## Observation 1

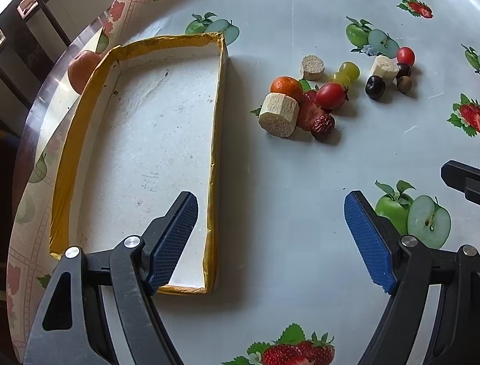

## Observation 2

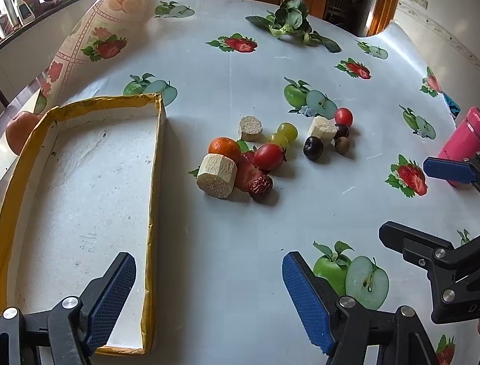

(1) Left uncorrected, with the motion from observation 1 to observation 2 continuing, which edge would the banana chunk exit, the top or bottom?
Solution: Bottom.
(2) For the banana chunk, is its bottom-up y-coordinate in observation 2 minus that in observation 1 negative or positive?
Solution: Negative.
